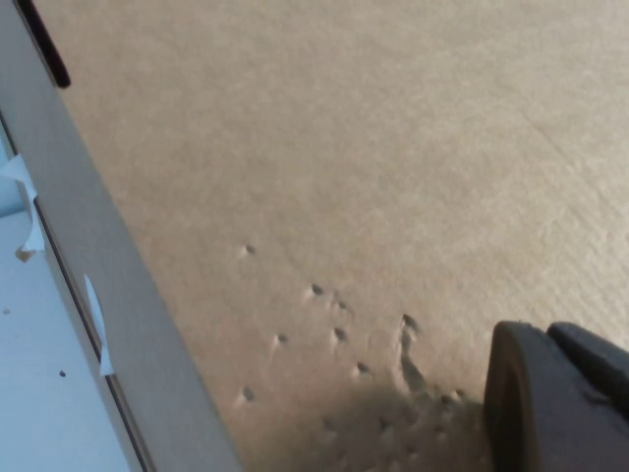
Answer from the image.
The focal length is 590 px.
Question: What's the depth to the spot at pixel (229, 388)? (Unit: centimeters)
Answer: 11.4cm

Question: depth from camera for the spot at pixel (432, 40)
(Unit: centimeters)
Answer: 18.9cm

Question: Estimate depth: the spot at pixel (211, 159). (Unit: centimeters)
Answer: 14.4cm

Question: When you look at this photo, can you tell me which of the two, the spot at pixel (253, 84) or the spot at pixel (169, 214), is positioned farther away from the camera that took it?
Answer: the spot at pixel (253, 84)

